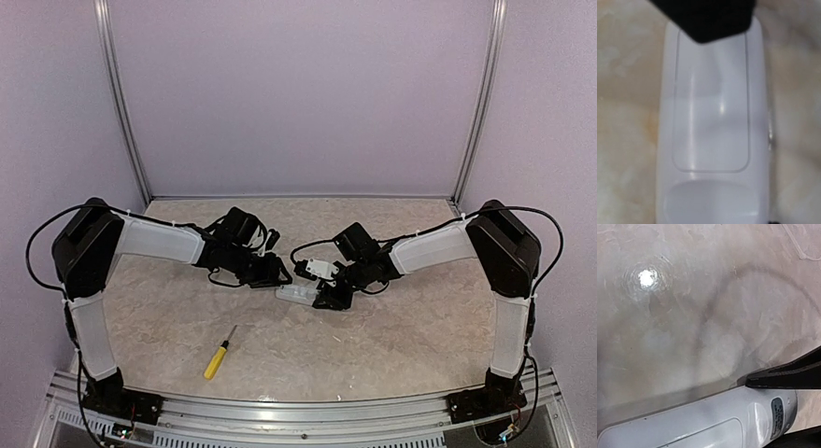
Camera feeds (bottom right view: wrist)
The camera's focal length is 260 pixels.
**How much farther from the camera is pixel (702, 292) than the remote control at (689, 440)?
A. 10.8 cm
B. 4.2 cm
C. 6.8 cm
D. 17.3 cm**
B. 4.2 cm

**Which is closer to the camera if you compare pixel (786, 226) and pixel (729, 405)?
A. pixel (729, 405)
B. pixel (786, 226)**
A. pixel (729, 405)

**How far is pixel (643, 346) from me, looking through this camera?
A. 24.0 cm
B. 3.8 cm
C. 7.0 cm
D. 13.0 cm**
D. 13.0 cm

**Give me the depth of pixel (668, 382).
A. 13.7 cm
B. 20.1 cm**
A. 13.7 cm

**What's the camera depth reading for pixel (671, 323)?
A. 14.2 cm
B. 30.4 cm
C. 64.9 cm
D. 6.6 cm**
A. 14.2 cm

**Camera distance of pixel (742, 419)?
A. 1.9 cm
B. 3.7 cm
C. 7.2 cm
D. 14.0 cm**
D. 14.0 cm

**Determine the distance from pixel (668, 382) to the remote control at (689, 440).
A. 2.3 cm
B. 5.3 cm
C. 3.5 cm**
C. 3.5 cm

